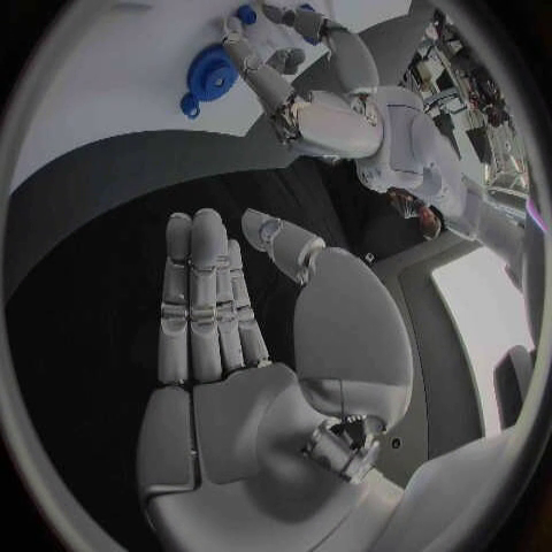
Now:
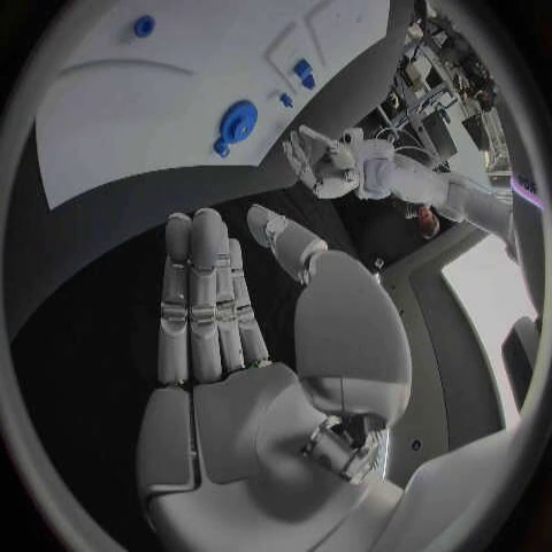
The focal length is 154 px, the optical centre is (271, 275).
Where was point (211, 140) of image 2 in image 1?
[175, 95]
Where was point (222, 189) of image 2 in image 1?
[199, 161]
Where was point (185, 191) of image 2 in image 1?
[150, 162]
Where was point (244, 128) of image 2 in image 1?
[218, 81]
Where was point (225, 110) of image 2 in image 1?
[194, 57]
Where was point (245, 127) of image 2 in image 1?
[220, 79]
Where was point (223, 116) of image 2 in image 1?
[191, 64]
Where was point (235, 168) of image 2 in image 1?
[213, 137]
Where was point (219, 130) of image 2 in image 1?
[186, 82]
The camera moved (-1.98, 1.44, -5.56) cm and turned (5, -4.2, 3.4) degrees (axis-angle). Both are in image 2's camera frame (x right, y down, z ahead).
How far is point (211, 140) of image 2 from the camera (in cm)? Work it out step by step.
In image 1: (175, 95)
Lens distortion: too large to triangulate
Depth ~ 19.1 cm
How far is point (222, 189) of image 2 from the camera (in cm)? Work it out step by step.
In image 1: (199, 161)
Lens distortion: too large to triangulate
Depth ~ 35.6 cm
